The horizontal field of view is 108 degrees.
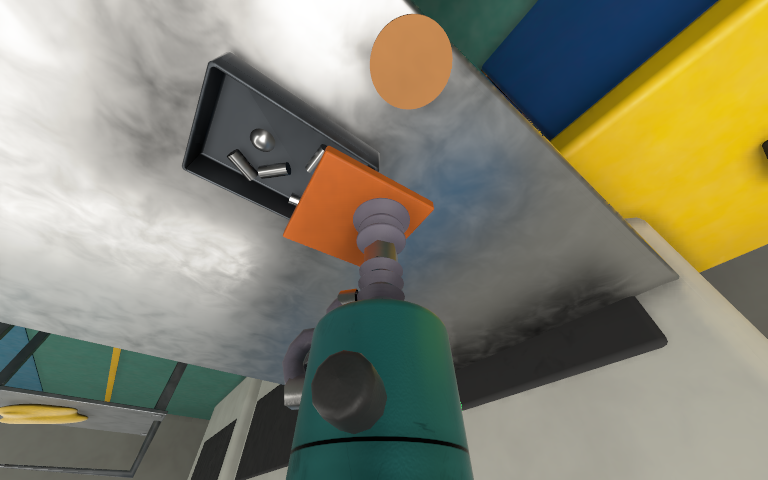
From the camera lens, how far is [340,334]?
0.07 meters

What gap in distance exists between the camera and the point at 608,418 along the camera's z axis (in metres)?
0.51

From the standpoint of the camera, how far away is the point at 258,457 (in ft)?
5.62

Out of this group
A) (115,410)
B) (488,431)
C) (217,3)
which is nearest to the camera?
(217,3)

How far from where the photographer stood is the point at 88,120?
313 mm

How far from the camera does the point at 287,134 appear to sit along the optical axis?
1.054 ft

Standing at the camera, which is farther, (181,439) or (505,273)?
(181,439)

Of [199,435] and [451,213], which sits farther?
[199,435]

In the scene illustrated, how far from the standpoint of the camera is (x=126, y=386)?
3261mm

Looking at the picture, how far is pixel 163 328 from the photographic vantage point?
636 millimetres

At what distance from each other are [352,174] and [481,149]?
279mm

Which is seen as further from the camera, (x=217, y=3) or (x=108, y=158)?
(x=108, y=158)

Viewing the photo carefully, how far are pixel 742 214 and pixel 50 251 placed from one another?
136.1cm

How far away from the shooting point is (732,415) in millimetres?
404

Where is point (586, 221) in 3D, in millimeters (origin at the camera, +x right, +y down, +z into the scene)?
(302, -28, 420)

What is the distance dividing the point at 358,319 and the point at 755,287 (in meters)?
1.79

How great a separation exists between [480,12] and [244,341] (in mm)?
1203

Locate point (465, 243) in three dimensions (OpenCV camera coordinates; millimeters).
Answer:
(131, 6, 451)

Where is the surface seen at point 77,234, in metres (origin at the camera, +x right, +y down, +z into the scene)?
(-0.472, -0.008, 0.434)

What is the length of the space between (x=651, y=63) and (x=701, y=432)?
579 millimetres

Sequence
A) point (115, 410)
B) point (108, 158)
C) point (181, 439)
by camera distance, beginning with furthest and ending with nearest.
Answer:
point (181, 439)
point (115, 410)
point (108, 158)

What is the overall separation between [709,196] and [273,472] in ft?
6.69

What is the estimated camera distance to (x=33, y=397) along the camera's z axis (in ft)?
3.19
